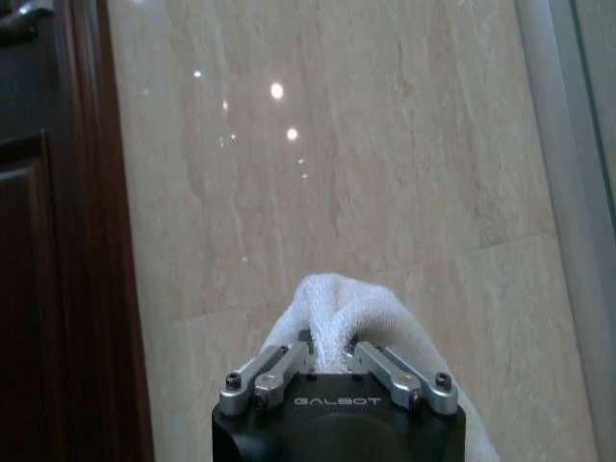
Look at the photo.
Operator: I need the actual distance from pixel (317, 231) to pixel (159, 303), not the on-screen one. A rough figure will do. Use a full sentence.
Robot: The straight-line distance between pixel (317, 231) and pixel (159, 303) is 207 mm.
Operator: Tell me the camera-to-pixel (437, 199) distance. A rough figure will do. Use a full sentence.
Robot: Pixel (437, 199) sits 369 mm from the camera.
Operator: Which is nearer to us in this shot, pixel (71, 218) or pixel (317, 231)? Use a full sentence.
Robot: Measured from the camera, the closer of pixel (71, 218) and pixel (317, 231) is pixel (317, 231).
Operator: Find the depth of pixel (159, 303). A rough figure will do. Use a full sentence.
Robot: Along the camera's viewing axis, pixel (159, 303) is 385 mm out.
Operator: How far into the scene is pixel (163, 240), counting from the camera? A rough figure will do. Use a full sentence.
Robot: The estimated depth of pixel (163, 240) from the camera is 389 mm.
